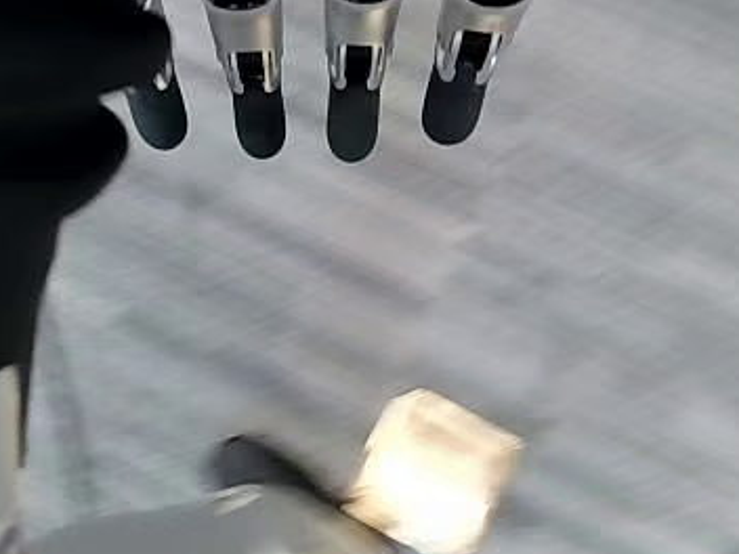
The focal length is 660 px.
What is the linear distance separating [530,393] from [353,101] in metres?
0.454

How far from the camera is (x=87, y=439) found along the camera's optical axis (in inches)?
21.85

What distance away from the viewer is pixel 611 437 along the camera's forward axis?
580 mm

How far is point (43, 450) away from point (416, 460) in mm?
327

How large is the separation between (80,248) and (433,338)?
1.062ft

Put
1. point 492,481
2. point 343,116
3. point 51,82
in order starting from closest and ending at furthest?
1. point 51,82
2. point 343,116
3. point 492,481

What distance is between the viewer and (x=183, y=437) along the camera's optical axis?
55.8cm

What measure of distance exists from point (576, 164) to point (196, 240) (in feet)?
1.101

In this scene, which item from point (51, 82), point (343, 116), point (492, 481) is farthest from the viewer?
point (492, 481)

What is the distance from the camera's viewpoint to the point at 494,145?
0.596 meters

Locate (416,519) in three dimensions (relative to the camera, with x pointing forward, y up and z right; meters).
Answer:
(0.539, -0.197, 0.038)

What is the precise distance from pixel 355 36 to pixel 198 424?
0.471m

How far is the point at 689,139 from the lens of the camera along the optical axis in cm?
60.4

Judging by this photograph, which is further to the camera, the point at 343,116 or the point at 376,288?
the point at 376,288

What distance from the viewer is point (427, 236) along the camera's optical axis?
0.589m

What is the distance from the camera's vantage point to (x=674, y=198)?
1.968 ft

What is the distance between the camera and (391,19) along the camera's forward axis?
0.514 ft

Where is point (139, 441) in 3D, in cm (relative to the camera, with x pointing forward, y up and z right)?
(55.6, -14.4, -20.0)

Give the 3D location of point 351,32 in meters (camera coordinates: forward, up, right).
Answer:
(0.150, 0.055, -0.004)

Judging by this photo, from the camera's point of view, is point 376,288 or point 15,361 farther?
point 376,288

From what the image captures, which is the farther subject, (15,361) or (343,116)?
(343,116)

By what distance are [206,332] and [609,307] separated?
0.347 m

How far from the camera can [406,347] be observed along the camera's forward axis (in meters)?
0.578
